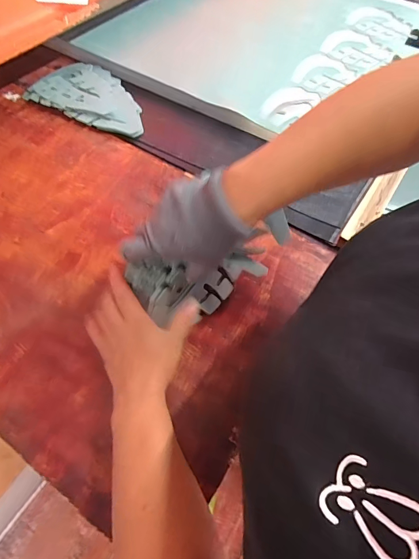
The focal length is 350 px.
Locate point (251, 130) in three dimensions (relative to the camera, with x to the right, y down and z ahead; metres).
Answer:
(0.072, -0.257, 0.599)

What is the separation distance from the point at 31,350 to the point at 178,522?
24.8cm

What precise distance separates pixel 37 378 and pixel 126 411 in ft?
0.438

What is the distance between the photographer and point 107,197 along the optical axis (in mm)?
521

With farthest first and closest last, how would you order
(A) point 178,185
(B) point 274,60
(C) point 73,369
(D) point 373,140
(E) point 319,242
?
(B) point 274,60
(E) point 319,242
(C) point 73,369
(A) point 178,185
(D) point 373,140

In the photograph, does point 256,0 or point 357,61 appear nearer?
point 357,61

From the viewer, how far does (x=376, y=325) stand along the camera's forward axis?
7.31 inches

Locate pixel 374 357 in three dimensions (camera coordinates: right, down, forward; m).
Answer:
(0.084, 0.039, 0.177)

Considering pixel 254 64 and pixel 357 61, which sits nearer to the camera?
pixel 357 61

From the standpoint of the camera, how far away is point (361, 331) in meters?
0.191

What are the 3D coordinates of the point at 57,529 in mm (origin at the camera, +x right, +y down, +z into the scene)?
(-213, 350, 486)

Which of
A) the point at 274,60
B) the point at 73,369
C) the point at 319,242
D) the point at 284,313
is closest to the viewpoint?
the point at 73,369

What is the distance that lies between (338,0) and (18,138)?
2.545ft

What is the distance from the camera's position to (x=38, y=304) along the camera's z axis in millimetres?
428

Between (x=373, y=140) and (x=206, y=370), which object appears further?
(x=206, y=370)

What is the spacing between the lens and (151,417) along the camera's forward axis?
314 mm

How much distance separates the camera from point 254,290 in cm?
45.1

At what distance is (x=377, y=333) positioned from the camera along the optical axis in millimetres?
183

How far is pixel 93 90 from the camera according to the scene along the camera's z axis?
24.18 inches

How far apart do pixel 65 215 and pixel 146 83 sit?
0.318m

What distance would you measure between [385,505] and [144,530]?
19.6 cm

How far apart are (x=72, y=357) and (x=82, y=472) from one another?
0.119 meters

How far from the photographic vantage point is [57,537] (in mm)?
482
